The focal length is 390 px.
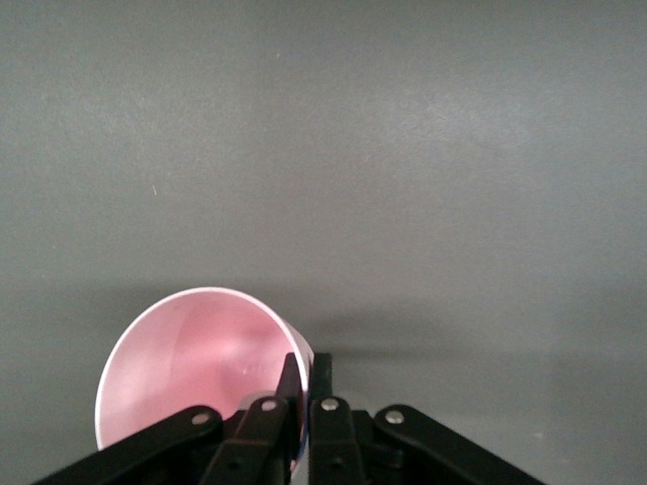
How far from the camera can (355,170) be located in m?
0.252

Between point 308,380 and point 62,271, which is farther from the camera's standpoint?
point 62,271

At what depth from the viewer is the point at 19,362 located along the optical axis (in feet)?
0.873

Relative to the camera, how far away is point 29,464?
0.892ft

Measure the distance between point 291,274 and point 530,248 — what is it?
0.157 m

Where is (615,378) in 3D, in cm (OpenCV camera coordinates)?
(19.5, 9.1, 26.1)

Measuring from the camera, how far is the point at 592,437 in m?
0.265

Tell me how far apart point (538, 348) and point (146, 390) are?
0.239 meters

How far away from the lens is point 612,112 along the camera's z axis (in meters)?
0.247

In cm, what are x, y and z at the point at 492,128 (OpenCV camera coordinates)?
(10.6, -7.4, 24.9)

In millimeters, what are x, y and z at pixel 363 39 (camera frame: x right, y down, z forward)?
(24, -129, 245)

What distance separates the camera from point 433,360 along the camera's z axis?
0.262 m

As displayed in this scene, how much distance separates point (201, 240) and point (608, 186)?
10.50 inches

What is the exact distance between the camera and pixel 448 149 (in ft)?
0.820

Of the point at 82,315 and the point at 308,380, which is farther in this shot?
the point at 82,315

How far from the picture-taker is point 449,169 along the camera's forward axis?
0.251 metres

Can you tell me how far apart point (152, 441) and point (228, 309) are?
98 mm

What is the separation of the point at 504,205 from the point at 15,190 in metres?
0.321

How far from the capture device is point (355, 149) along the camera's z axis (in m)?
0.251

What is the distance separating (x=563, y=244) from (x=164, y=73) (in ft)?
0.923

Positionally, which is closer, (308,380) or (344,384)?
(308,380)
